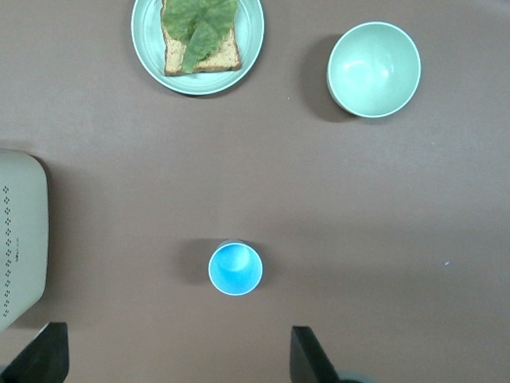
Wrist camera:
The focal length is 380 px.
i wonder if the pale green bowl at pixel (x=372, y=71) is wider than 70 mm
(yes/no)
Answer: yes
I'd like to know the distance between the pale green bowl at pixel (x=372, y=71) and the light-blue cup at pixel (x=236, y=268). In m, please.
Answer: Around 0.373 m.
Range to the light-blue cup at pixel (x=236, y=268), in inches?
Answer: It's 24.0 in away.
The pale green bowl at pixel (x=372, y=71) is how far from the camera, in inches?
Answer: 22.8 in, roughly.
